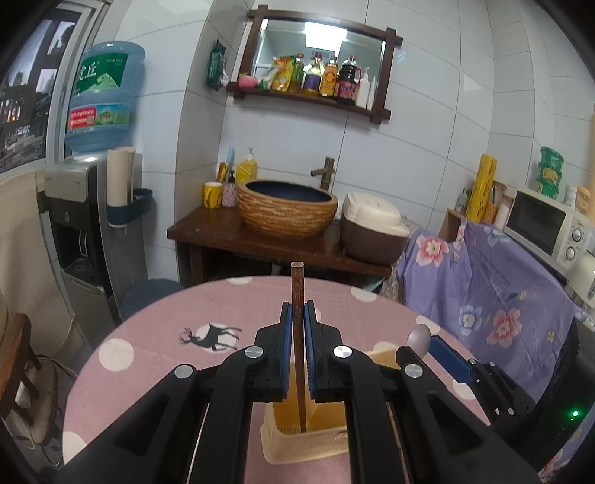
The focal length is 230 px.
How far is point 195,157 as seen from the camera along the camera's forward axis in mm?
792

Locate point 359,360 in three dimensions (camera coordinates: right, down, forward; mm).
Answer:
(21, 38, 70)

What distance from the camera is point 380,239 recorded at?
2.166ft

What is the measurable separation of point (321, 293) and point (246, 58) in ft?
3.59

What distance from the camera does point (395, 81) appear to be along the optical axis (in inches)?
32.44

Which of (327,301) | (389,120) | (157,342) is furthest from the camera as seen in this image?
(389,120)

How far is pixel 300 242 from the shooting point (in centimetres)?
77.7

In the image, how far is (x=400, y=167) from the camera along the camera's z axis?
1021 millimetres

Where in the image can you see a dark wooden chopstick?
(298, 287)

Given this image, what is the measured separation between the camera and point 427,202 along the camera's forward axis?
109.1cm

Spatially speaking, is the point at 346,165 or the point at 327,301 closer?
the point at 327,301

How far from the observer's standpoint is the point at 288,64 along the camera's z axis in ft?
2.48

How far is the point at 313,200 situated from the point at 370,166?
0.37 m

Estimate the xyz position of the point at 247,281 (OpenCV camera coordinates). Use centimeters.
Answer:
(-11.9, 7.4, 52.2)

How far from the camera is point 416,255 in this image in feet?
2.40

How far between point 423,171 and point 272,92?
33.08 inches

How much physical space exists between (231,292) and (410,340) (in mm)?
393

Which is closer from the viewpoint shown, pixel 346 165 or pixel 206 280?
pixel 206 280
